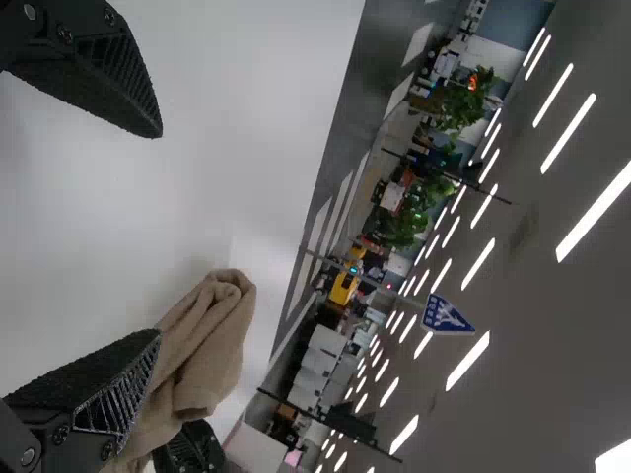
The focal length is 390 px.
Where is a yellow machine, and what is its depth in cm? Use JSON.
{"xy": [342, 298], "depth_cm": 775.8}
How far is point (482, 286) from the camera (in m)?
6.46
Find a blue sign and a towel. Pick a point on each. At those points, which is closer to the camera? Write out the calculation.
Blue sign: pixel (441, 317), depth ≈ 354.3 cm
Towel: pixel (204, 329), depth ≈ 38.0 cm
Comparison: 38.0 < 354.3
Closer to the camera: towel
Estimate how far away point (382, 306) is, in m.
10.97
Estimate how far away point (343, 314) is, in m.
10.07
